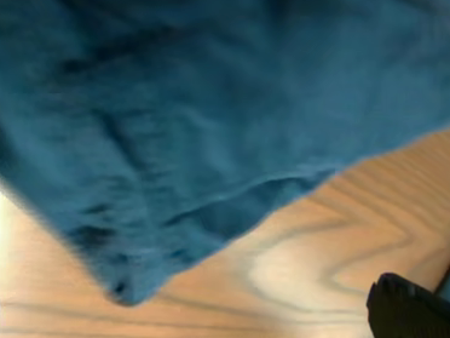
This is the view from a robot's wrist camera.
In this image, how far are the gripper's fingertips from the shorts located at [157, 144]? Approx. 70 mm
